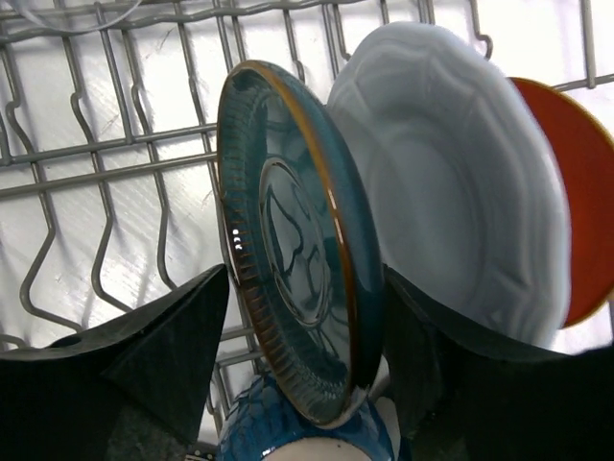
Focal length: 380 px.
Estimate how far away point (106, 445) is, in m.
0.070
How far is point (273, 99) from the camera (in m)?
0.134
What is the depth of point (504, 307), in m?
0.109
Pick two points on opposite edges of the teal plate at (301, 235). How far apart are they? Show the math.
True size ≈ 12.0 cm
Edges: (263, 62), (342, 422)
Size in the image = √((342 - 263)² + (422 - 62)²) = 369 px
